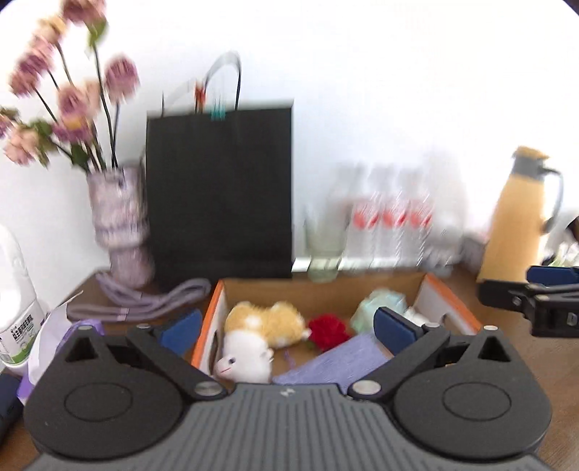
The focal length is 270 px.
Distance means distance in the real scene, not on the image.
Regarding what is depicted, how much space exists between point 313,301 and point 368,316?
0.09 metres

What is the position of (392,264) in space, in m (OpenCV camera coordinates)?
(0.232, 0.049, 0.572)

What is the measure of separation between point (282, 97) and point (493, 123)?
53.0 cm

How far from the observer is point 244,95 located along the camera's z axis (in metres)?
0.46

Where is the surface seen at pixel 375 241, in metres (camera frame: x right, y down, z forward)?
(0.177, -0.003, 0.533)

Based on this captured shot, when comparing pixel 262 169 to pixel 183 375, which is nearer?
pixel 183 375

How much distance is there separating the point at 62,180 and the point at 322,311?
66.2 cm

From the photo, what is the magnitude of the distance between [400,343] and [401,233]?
0.47m

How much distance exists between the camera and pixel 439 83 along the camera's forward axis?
17.92 inches

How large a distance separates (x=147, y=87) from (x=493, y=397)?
0.63m

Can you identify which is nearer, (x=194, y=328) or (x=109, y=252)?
(x=194, y=328)

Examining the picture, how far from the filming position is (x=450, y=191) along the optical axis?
54.9 centimetres

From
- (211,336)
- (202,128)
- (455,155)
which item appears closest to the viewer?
(211,336)

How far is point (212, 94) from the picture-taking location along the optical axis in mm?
436

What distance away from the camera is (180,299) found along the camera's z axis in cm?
42.9

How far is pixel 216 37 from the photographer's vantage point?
0.41 metres

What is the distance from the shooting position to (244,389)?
0.191 feet

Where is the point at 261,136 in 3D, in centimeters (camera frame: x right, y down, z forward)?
(-4.1, -16.3, 39.4)

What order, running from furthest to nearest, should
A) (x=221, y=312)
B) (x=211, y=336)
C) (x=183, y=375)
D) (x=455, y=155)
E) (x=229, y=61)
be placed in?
1. (x=455, y=155)
2. (x=229, y=61)
3. (x=221, y=312)
4. (x=211, y=336)
5. (x=183, y=375)

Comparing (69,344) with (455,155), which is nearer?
(69,344)

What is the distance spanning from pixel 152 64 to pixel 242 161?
31.8 centimetres

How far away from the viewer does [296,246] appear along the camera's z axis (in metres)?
0.56

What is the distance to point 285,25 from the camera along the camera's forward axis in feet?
1.34
